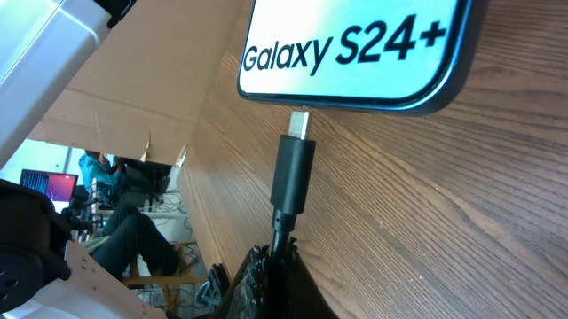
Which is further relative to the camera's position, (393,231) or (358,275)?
(358,275)

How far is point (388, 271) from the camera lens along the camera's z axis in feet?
1.000

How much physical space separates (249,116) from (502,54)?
0.430 meters

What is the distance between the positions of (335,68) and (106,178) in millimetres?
2911

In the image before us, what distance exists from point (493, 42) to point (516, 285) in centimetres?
21.2

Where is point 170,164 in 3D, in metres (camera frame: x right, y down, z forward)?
(-0.328, 0.018, 0.852)

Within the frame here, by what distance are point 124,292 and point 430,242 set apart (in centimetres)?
32.9

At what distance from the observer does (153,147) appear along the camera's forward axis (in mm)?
797

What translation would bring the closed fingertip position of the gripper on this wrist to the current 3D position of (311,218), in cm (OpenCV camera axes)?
(4.2, 5.0, 31.3)

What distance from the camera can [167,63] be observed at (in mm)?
709

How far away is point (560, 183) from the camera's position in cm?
21.4

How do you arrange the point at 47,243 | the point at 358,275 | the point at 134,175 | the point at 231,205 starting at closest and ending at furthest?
the point at 47,243, the point at 358,275, the point at 231,205, the point at 134,175

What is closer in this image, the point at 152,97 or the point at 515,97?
the point at 515,97

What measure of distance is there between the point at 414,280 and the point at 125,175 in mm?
3000

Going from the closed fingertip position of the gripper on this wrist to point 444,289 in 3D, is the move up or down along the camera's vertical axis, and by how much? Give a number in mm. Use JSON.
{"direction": "down", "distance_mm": 85}

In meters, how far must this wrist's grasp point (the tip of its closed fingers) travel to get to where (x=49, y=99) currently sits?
0.194

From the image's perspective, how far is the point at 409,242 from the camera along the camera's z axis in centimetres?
29.3

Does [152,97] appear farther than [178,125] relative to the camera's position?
No

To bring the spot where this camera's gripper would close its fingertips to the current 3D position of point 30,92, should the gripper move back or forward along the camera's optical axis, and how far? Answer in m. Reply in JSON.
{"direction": "forward", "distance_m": 0.085}

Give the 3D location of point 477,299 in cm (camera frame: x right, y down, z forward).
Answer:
(16.5, 11.9, 24.0)

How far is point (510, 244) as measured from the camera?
230mm

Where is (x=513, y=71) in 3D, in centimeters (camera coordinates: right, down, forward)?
(20.3, -7.6, 25.0)

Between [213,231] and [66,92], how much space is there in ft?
1.456

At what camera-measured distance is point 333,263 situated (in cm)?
36.3

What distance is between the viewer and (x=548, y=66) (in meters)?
0.232

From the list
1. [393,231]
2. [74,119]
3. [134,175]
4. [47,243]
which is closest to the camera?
[47,243]

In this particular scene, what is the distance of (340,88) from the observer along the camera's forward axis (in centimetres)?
6.5
